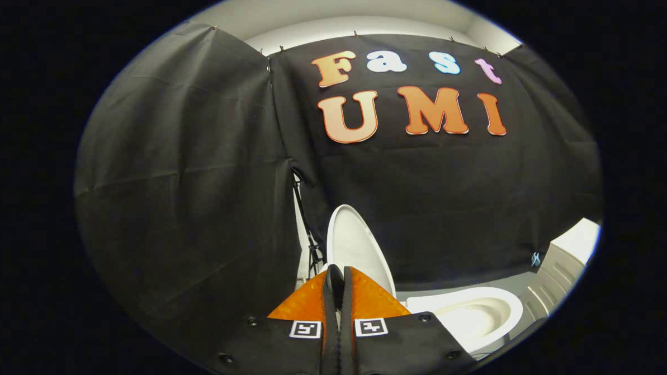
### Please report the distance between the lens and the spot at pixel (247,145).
The depth of the spot at pixel (247,145) is 882 mm.

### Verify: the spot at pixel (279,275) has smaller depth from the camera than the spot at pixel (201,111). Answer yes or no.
no

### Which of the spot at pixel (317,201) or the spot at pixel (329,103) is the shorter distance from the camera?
Weighing the spot at pixel (317,201) against the spot at pixel (329,103) for camera distance, the nearer is the spot at pixel (329,103).

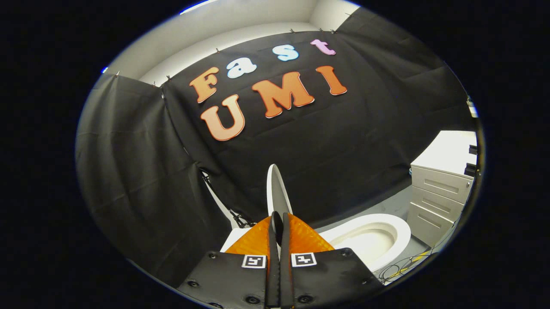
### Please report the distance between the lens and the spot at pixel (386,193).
The depth of the spot at pixel (386,193) is 1146 mm.

